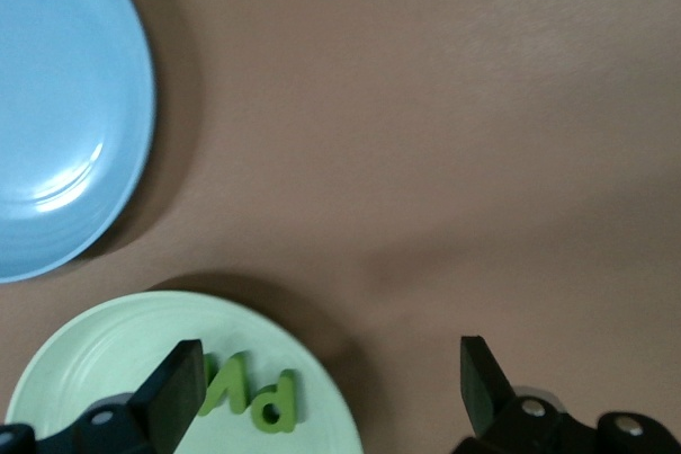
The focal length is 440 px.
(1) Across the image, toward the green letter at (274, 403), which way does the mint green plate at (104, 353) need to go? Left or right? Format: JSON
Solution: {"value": "right"}
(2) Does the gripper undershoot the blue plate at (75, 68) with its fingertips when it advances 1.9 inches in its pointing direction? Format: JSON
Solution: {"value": true}
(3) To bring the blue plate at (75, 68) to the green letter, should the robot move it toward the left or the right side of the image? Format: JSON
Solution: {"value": "right"}
